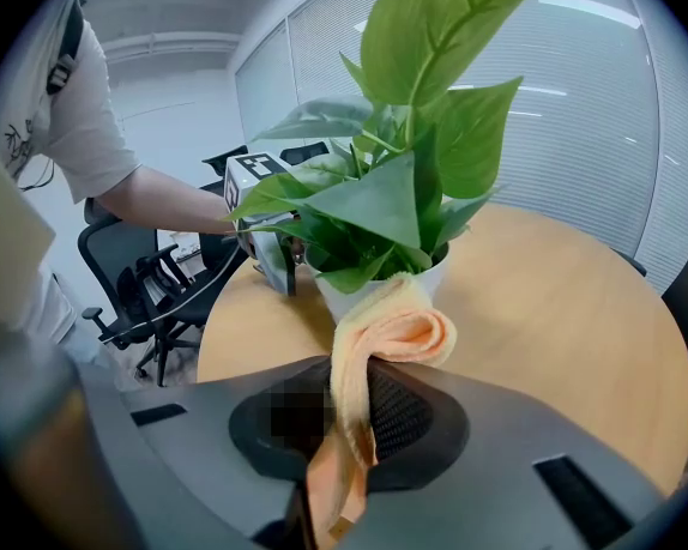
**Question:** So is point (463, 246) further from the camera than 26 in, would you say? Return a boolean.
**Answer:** False

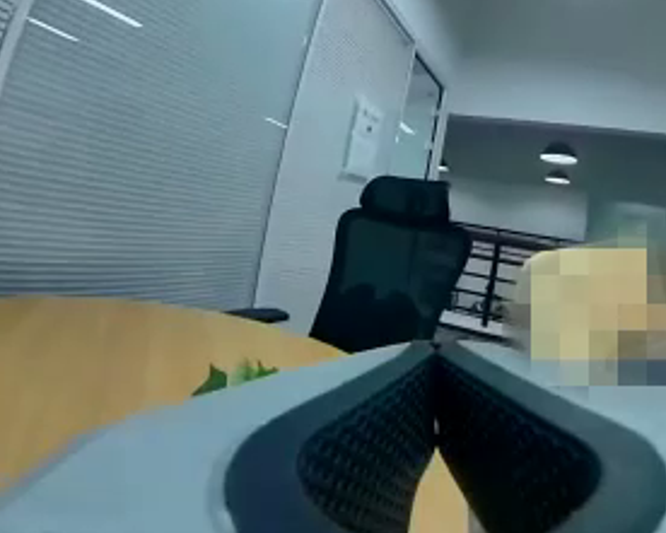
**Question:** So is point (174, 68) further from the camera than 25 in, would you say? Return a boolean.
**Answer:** True

